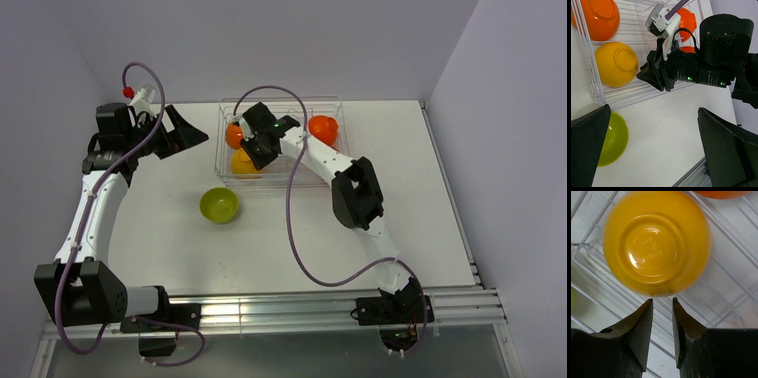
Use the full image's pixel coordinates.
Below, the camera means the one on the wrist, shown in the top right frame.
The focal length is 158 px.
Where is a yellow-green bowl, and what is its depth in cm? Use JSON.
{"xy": [614, 138], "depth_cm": 38.0}
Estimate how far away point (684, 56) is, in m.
0.29
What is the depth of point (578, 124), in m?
0.10
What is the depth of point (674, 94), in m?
0.56
